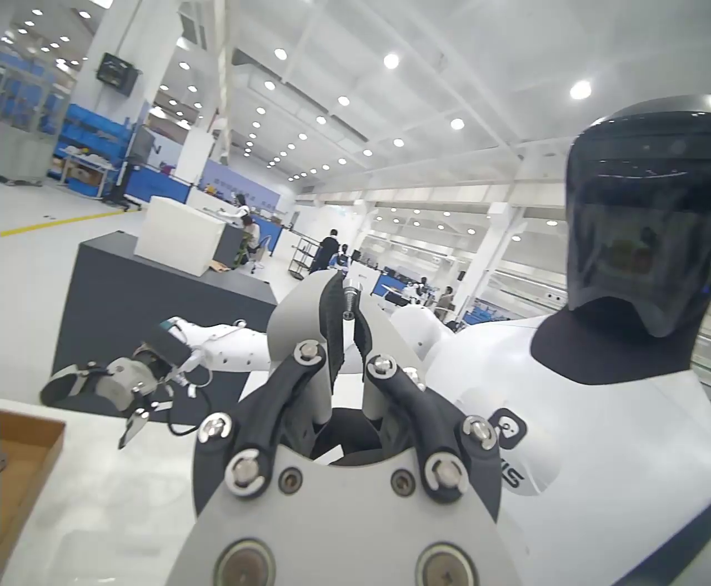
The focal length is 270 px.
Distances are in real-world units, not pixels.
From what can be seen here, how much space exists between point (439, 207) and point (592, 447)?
25.970 ft

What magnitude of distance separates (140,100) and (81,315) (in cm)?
643.0

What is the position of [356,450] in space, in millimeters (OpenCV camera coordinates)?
(50, 746, 1260)

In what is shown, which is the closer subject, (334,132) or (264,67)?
(264,67)

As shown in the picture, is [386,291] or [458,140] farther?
[386,291]

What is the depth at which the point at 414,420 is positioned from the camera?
0.074 m

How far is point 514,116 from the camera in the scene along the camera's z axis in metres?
4.467

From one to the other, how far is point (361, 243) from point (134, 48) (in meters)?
6.515

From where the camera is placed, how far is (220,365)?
0.545 m

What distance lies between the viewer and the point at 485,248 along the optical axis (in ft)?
20.052

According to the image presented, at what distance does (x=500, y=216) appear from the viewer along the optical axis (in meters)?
5.911

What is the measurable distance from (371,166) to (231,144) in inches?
162.91

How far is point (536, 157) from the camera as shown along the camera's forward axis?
5.156 metres

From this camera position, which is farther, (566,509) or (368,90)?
(368,90)

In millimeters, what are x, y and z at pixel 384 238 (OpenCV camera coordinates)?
(1105, -1662, 7782)

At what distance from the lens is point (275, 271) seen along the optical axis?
582.0 cm

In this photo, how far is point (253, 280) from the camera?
1396 mm
